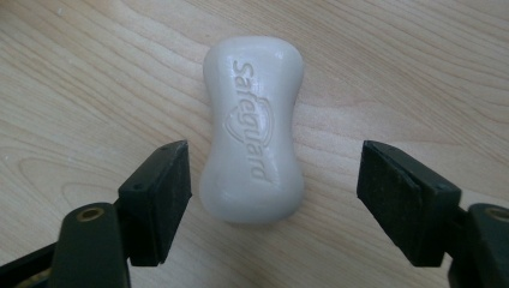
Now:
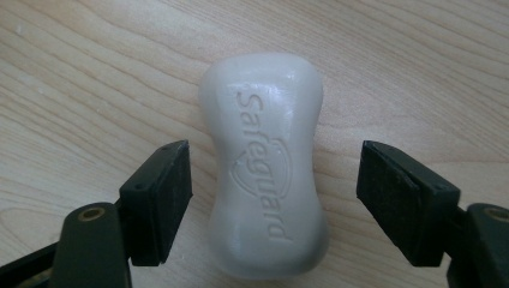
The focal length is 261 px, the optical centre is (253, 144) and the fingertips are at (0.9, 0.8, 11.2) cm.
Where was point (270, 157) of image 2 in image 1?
[256, 113]
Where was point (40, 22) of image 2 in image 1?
[77, 6]
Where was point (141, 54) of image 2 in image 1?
[157, 37]
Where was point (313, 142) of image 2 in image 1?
[294, 114]
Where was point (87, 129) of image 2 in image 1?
[105, 94]
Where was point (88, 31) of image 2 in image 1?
[116, 16]
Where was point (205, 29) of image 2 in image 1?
[213, 21]
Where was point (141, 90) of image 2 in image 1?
[154, 65]
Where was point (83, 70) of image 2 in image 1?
[108, 46]
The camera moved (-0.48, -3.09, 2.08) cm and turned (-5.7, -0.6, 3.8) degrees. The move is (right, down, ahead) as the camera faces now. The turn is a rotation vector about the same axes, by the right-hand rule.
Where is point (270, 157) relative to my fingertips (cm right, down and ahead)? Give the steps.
Match in image 1: (256, 113)
Lens distortion: small
With the camera's turn undone = (256, 113) rotated by (5.7, 0.6, -3.8) degrees = (256, 86)
Parallax in y = 86 - 157 = -71 px
Pixels from centre = 86 - 144 = -58 px
Depth = (focal length · move down - pixels from centre · move ahead) / parallax = (261 · (-3.09) - (-58) · 2.08) / (-71) = (-806.49 - (-120.64)) / (-71) = -685.85 / (-71) = 9.7 cm
Right of the camera = (x - centre x) · depth / focal length = (270 - 253) · 9.7 / 261 = 0.6 cm
Down from the camera = (y - centre y) · depth / focal length = (157 - 144) · 9.7 / 261 = 0.5 cm
Offset = (right, down, depth) - fingertips = (0.6, 0.5, 9.7) - (0.9, 0.8, 11.2) = (-0.3, -0.3, -1.5) cm
Is that point where the fingertips would close? yes
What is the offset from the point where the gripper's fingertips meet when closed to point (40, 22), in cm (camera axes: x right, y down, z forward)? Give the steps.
Match in image 1: (77, 6)
Lens distortion: small
With the camera's turn undone = (77, 6) rotated by (5.7, 0.6, -3.8) degrees = (61, -15)
Parallax in y = -15 - 22 = -37 px
Pixels from centre = -15 - 144 = -159 px
Depth = (focal length · move down - pixels from centre · move ahead) / parallax = (261 · (-3.09) - (-159) · 2.08) / (-37) = (-806.49 - (-330.72)) / (-37) = -475.77 / (-37) = 12.9 cm
Right of the camera = (x - centre x) · depth / focal length = (40 - 253) · 12.9 / 261 = -10.5 cm
Down from the camera = (y - centre y) · depth / focal length = (22 - 144) · 12.9 / 261 = -6.0 cm
Offset = (right, down, depth) - fingertips = (-10.5, -6.0, 12.9) - (0.9, 0.8, 11.2) = (-11.4, -6.8, 1.7) cm
Is that point where the fingertips would close? no
